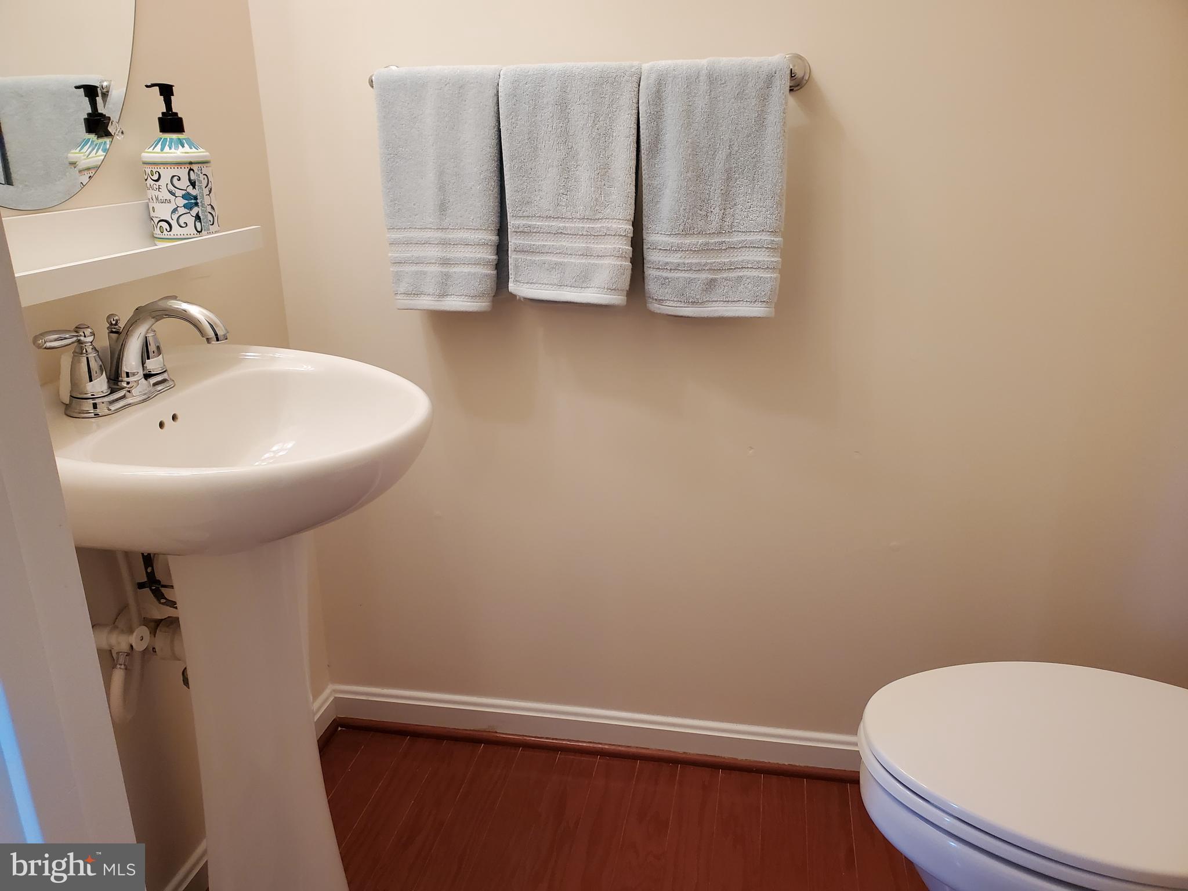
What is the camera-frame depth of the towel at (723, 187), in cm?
130.0
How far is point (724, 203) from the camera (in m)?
1.264
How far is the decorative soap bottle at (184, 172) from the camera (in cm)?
113.9
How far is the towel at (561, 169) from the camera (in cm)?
133.1
